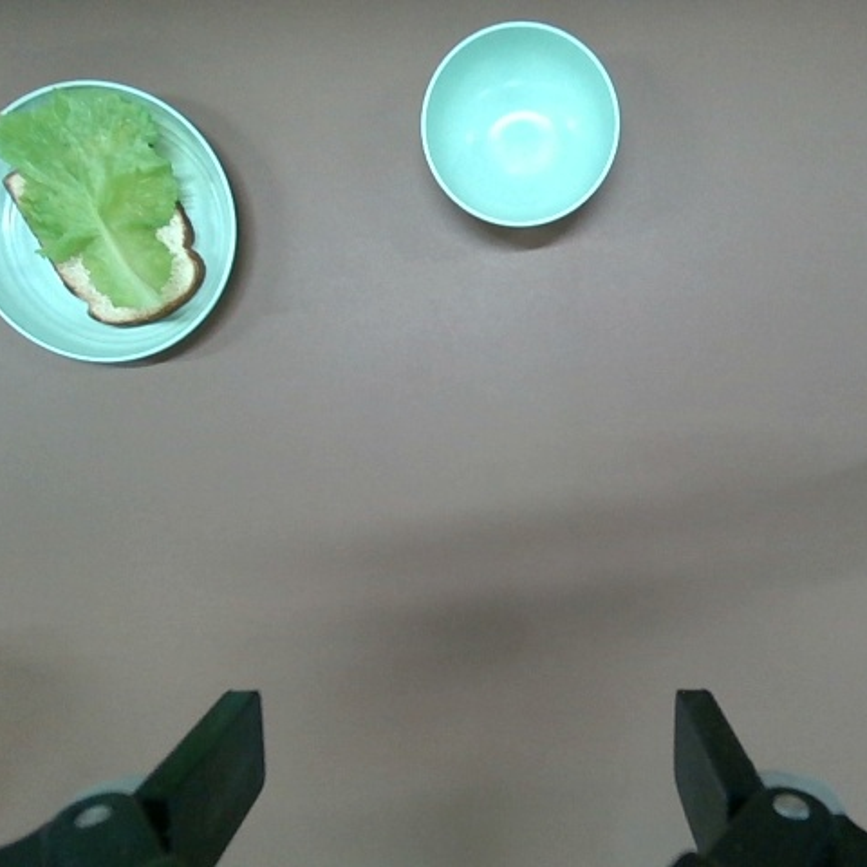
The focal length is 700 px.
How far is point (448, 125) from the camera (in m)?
0.492
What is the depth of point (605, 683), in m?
0.569
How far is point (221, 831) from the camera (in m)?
0.130
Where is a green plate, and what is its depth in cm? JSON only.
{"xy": [17, 280], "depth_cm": 51.5}
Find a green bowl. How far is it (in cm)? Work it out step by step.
Location: (519, 112)
Opposite edges: (421, 124), (618, 124)
Apparent size = 618 - 421 = 197 px
Physical size ≈ 13.4 cm
Depth = focal length × physical size / apparent size = 700 × 13.4 / 197 = 47.6 cm
